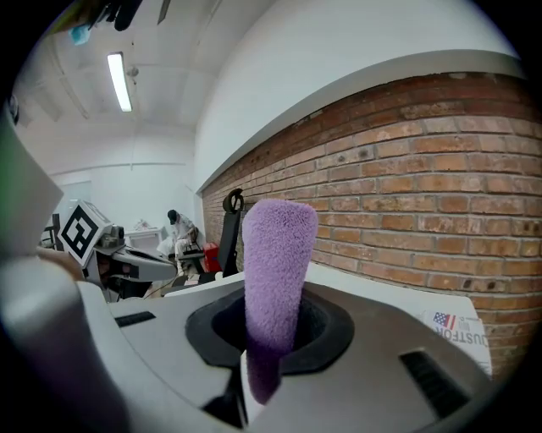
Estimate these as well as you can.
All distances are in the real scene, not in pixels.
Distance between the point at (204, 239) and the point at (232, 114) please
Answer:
about 258.1 cm
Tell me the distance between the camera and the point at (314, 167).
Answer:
about 53.6 cm
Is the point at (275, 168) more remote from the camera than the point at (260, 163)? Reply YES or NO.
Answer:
NO
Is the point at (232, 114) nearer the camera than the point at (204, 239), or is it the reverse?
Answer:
the point at (232, 114)
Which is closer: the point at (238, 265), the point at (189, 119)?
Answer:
the point at (238, 265)
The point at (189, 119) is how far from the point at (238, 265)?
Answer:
about 327.0 cm
